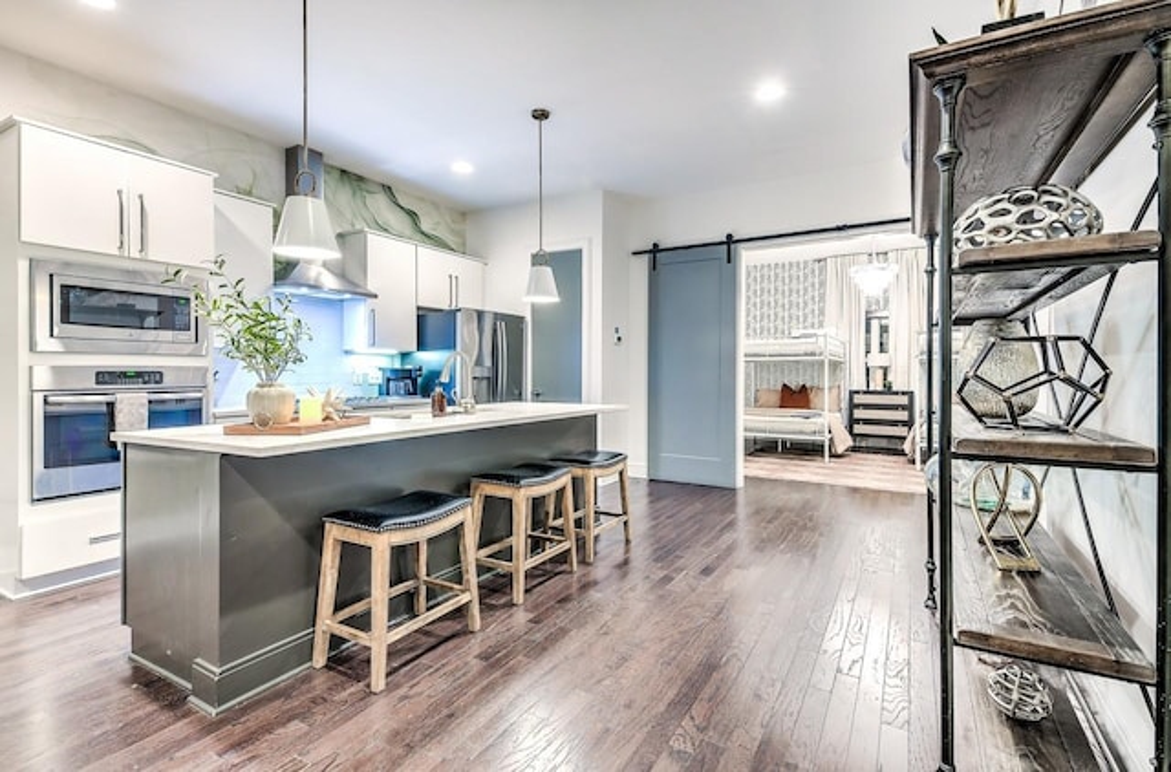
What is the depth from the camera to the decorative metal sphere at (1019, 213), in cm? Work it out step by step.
Opposite edges: (953, 229), (1100, 210)
Real size across the view: about 31.8 cm
Size in pixels = sqrt((1100 - 953)^2 + (229 - 210)^2) = 148 px
Focal length: about 580 px
Depth = focal length * real size / size in pixels = 580 * 31.8 / 148 = 124.6 cm
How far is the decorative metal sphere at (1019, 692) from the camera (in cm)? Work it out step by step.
Opposite edges: (988, 692), (1050, 692)
Real size across the view: about 19.6 cm
Size in pixels = 1050 - 988 = 62 px
Depth = focal length * real size / size in pixels = 580 * 19.6 / 62 = 183.4 cm
